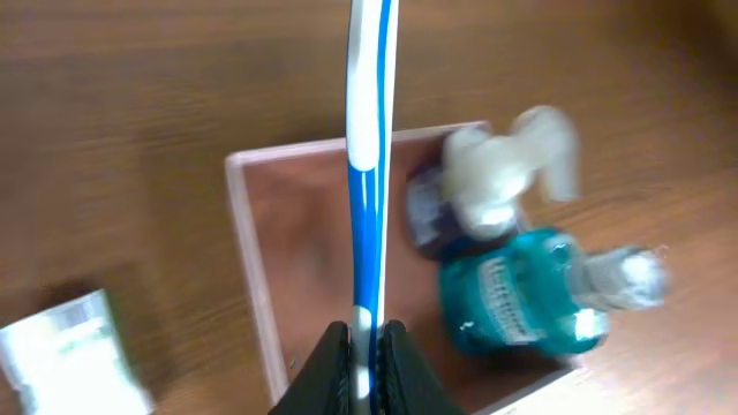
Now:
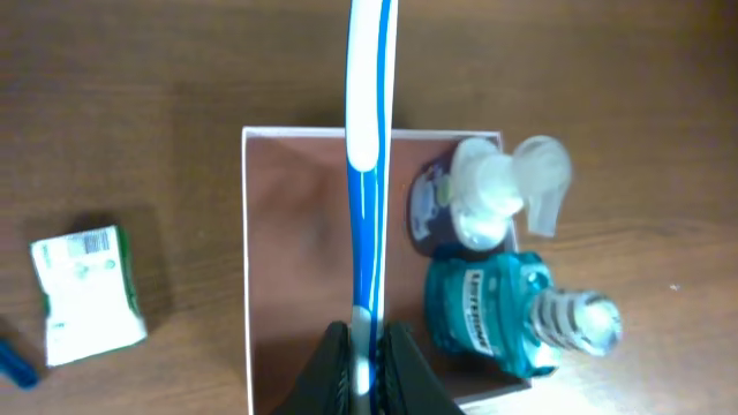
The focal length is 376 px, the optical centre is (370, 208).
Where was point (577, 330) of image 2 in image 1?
[630, 285]
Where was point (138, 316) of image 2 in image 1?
[141, 387]
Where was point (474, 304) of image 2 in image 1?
[503, 293]
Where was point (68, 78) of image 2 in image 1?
[19, 142]
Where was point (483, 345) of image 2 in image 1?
[522, 332]
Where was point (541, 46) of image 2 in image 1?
[491, 45]
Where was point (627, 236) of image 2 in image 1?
[612, 207]
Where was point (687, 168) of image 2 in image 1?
[645, 136]
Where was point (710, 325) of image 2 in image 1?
[705, 276]
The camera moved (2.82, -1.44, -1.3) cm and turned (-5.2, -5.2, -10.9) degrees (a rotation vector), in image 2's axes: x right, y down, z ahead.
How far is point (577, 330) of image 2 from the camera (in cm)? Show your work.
Match in image 1: (630, 285)
Lens distortion: small
With the camera's turn undone = (630, 285) rotated by (5.2, 5.2, 10.9) degrees = (660, 307)
Disparity in x = 660 - 577 = 83 px
Pixels from centre = 660 - 370 = 290 px
Depth = (focal length * move right - pixels from centre * move ahead) / disparity = (376 * 2.82 - 290 * (-1.3)) / 83 = (1060.32 - (-377)) / 83 = 1437.32 / 83 = 17.3 cm
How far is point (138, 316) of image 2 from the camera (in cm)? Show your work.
Match in image 1: (141, 387)
Lens distortion: small
With the camera's turn undone = (141, 387) rotated by (5.2, 5.2, 10.9) degrees = (168, 300)
Disparity in x = 168 - 138 = 30 px
Pixels from centre = 168 - 370 = -202 px
Depth = (focal length * move right - pixels from centre * move ahead) / disparity = (376 * 2.82 - (-202) * (-1.3)) / 30 = (1060.32 - 262.6) / 30 = 797.72 / 30 = 26.6 cm
